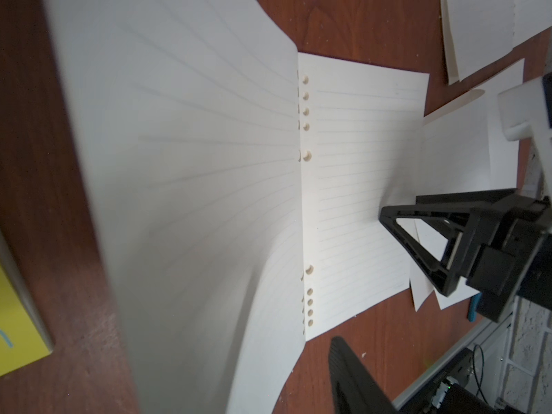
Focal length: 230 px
left/right distance from the fingertips to the notebook at (485,26)
9.2 inches to the right

Going by the picture from the wrist, should the gripper shift up or shift down to point at the notebook at (485,26)?
Up

How much further along its pointing direction must the tool tip go to reach the level of the notebook at (485,26)?
10.1 inches

